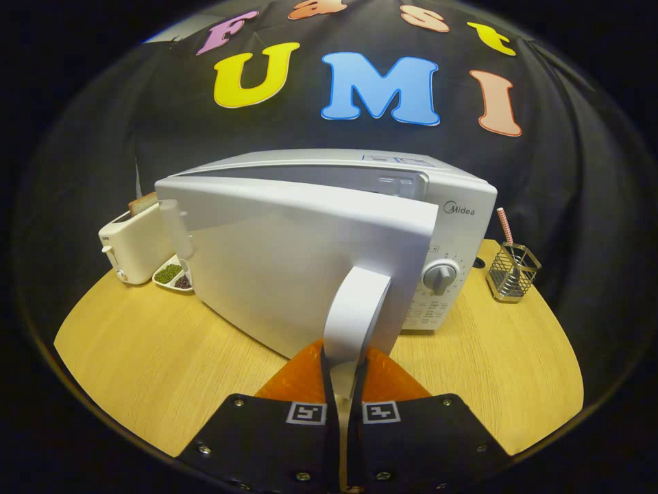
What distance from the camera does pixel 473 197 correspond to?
0.164 metres

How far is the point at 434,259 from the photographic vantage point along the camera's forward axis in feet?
0.678

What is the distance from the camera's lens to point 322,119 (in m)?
0.562

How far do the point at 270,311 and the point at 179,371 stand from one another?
220mm

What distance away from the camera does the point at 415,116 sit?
50.3 centimetres

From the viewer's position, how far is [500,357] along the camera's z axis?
0.734 feet

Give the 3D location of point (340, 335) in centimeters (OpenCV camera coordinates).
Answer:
(0.5, 4.9, 10.2)

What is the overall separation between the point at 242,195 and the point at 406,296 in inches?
4.79

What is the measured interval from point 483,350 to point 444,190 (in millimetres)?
280

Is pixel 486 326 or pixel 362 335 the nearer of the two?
pixel 362 335

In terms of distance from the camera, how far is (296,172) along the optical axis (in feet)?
0.665

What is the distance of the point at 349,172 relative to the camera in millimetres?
188

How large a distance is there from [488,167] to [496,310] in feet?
1.641

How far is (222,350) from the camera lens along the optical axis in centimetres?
26.6

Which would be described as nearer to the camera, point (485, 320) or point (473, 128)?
point (485, 320)

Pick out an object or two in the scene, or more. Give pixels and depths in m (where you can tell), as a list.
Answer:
- door handle (358, 313): 0.100 m
- wooden table (125, 357)

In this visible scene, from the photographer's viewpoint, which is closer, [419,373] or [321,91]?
[419,373]

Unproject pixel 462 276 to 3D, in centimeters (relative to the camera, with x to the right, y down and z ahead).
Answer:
(14.8, 3.7, 21.5)
